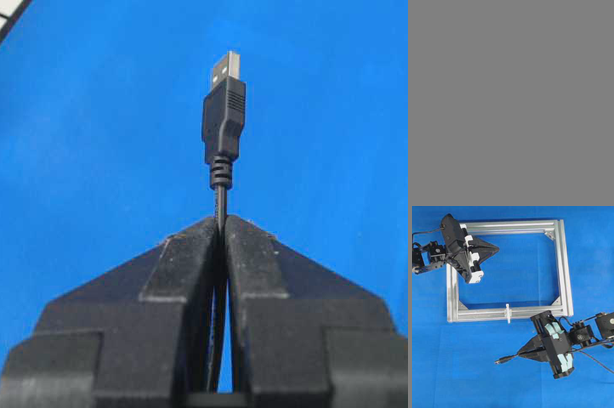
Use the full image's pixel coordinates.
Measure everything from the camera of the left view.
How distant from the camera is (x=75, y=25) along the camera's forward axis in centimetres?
34.2

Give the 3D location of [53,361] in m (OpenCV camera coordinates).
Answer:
(-0.022, 0.023, 0.080)

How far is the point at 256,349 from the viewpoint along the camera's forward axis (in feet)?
0.25

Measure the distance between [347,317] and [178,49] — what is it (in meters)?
0.28

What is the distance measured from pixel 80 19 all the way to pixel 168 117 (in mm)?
90

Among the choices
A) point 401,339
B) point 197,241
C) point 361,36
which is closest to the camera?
point 401,339

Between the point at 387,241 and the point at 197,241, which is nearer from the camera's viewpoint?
the point at 197,241

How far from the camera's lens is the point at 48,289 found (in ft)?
0.88

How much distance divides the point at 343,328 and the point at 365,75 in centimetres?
28.4

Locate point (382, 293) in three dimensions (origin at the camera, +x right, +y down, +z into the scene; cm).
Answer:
(9.1, 4.6, 27.7)

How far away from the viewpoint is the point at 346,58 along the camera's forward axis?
0.34 meters

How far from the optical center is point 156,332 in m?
0.09

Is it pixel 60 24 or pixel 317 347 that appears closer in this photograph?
pixel 317 347

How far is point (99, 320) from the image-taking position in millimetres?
89

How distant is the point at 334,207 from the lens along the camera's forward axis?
297mm

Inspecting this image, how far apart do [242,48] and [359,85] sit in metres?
0.07

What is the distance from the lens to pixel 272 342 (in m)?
0.08

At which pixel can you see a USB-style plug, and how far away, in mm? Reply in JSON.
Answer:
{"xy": [225, 105], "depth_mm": 160}
